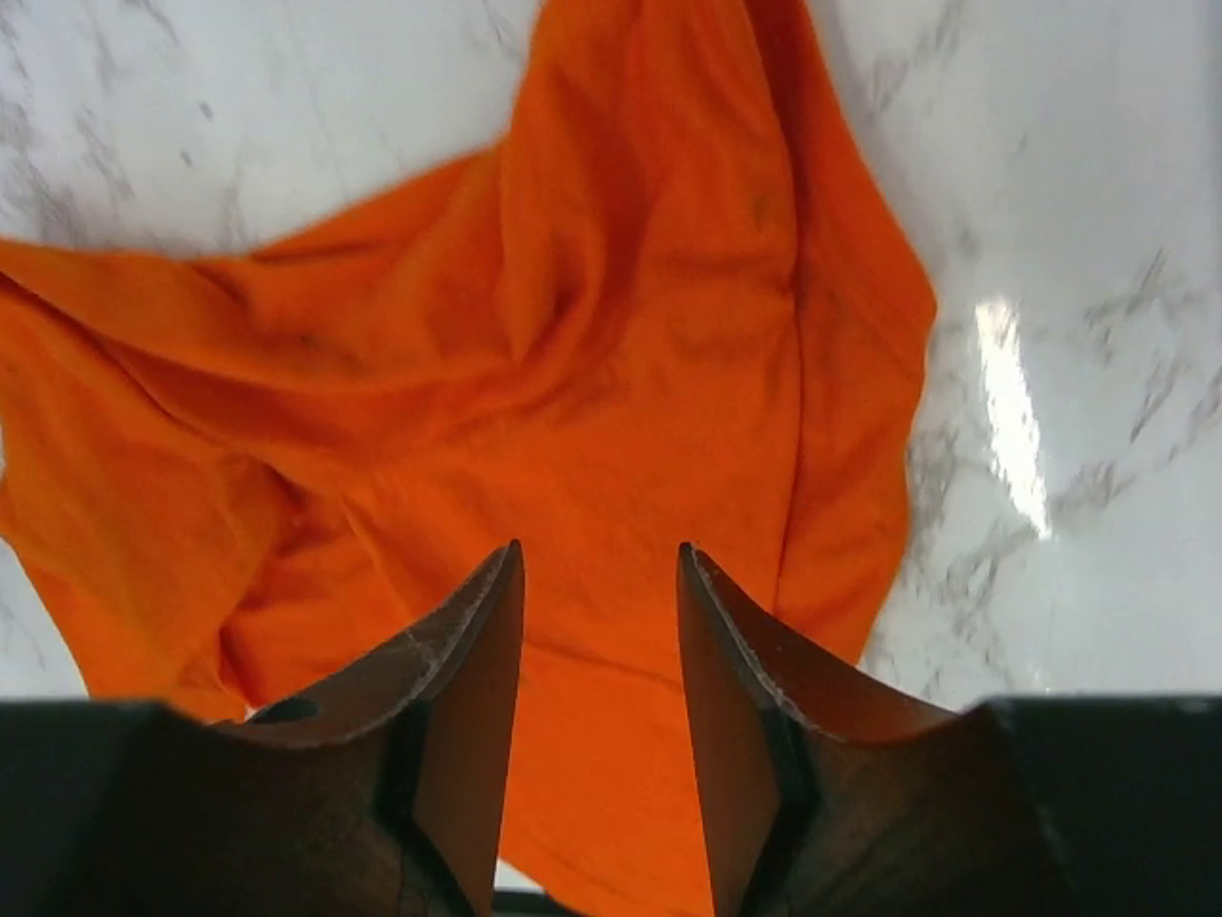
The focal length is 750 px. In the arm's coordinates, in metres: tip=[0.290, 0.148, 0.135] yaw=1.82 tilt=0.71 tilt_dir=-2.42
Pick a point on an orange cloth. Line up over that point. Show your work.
Orange cloth: pixel (621, 335)
Where the gripper would land: (720, 448)
Offset right in the picture: about -0.034 m
Offset up in the picture: about 0.036 m
Picture right, in the arm's axes = (cos(yaw), sin(yaw)) = (cos(1.82), sin(1.82)) = (-0.247, 0.969)
Picture up, in the arm's axes = (-sin(yaw), cos(yaw)) = (-0.969, -0.247)
Move = offset right * picture right + offset up * picture up = -0.034 * (-0.247, 0.969) + 0.036 * (-0.969, -0.247) = (-0.026, -0.042) m
Goal = tip + move = (0.290, 0.148) + (-0.026, -0.042) = (0.264, 0.106) m
Distance to move = sqrt((-0.026)^2 + (-0.042)^2) = 0.049 m
Lined up before moving (within 0.02 m)? 0.049 >= 0.02, so no
